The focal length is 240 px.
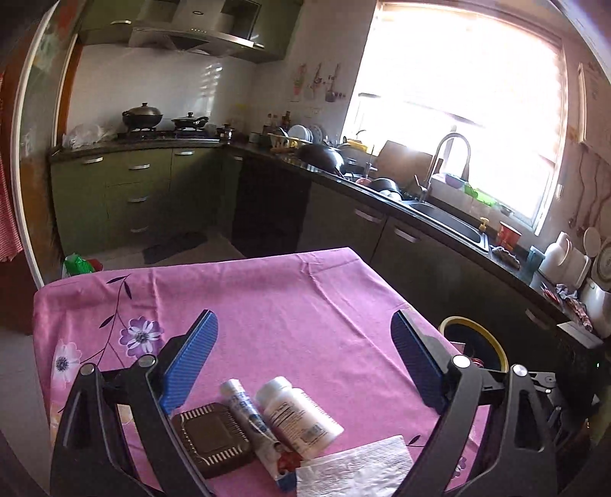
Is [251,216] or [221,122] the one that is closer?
[251,216]

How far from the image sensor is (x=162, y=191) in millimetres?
1323

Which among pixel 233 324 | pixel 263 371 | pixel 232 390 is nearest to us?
pixel 232 390

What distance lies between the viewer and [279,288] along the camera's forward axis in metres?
0.375

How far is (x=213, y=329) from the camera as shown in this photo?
107mm

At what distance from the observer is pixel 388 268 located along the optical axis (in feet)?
2.828

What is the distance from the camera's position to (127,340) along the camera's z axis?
21.0cm

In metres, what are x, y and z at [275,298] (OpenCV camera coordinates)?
(-0.043, 0.074, 0.355)

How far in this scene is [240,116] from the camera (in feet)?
6.305

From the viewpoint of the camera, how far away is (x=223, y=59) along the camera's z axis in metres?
1.477

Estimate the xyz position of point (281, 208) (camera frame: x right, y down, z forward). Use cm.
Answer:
(-11.6, -21.8, 121.2)

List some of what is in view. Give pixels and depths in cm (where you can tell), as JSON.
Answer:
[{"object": "dark ridged lid", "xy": [212, 436], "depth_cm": 13.7}, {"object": "white paper napkin", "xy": [354, 470]}, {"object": "yellow-rimmed bin", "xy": [473, 340], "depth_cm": 47.2}, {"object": "pink tablecloth", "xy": [286, 302], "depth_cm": 35.4}, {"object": "white pill bottle", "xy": [298, 413], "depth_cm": 16.2}, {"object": "green bag", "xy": [78, 264]}]

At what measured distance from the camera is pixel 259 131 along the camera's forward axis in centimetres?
185.9

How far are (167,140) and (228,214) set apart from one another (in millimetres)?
689

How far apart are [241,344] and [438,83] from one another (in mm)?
1604

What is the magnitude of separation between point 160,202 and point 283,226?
0.889 m

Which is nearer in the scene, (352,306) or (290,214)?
(352,306)

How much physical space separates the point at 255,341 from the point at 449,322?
1.510ft
